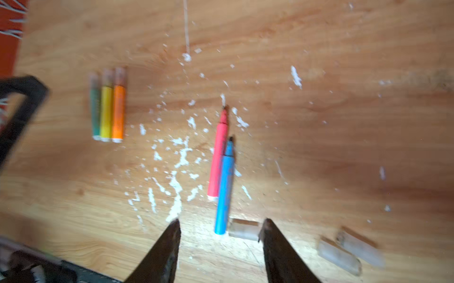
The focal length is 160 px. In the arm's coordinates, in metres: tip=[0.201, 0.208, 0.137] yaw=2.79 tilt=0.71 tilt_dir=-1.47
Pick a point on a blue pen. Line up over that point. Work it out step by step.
Blue pen: at (224, 186)
Where the gripper would land: (252, 193)
Offset right in the image ≈ -0.033 m
Offset up in the image ≈ 0.008 m
Image right, in the arm's axes = (cos(yaw), sin(yaw)) = (cos(2.79), sin(2.79)) = (-0.939, 0.344)
Image up, in the arm's axes = (-sin(yaw), cos(yaw)) = (-0.344, -0.939)
Move = offset right × image right + offset up × image up = -0.033 × (-0.939, 0.344) + 0.008 × (-0.344, -0.939) = (0.028, -0.019) m
Goal = tip + move = (0.201, 0.208) + (0.028, -0.019) = (0.229, 0.189) m
Distance to move = √(0.028² + (-0.019)²) = 0.034 m
Lined up to begin with (within 0.02 m)? 0.034 ≥ 0.02, so no
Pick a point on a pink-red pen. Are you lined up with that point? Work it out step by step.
Pink-red pen: at (217, 159)
Where the gripper would land: (252, 193)
Offset right in the image ≈ -0.044 m
Offset up in the image ≈ 0.041 m
Image right, in the arm's axes = (cos(yaw), sin(yaw)) = (cos(2.79), sin(2.79)) = (-0.939, 0.344)
Image up, in the arm's axes = (-sin(yaw), cos(yaw)) = (-0.344, -0.939)
Move = offset right × image right + offset up × image up = -0.044 × (-0.939, 0.344) + 0.041 × (-0.344, -0.939) = (0.027, -0.054) m
Goal = tip + move = (0.201, 0.208) + (0.027, -0.054) = (0.228, 0.154) m
Distance to move = √(0.027² + (-0.054)²) = 0.060 m
Lined up (within 0.02 m)? 0.060 ≥ 0.02, so no
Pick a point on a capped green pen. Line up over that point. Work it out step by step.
Capped green pen: at (95, 110)
Where the gripper would land: (252, 193)
Offset right in the image ≈ -0.294 m
Offset up in the image ≈ 0.132 m
Image right, in the arm's axes = (cos(yaw), sin(yaw)) = (cos(2.79), sin(2.79)) = (-0.939, 0.344)
Image up, in the arm's axes = (-sin(yaw), cos(yaw)) = (-0.344, -0.939)
Move = offset right × image right + offset up × image up = -0.294 × (-0.939, 0.344) + 0.132 × (-0.344, -0.939) = (0.231, -0.225) m
Goal = tip + move = (0.201, 0.208) + (0.231, -0.225) = (0.432, -0.017) m
Distance to move = √(0.231² + (-0.225)²) = 0.322 m
Lined up to begin with (within 0.02 m)? 0.322 ≥ 0.02, so no
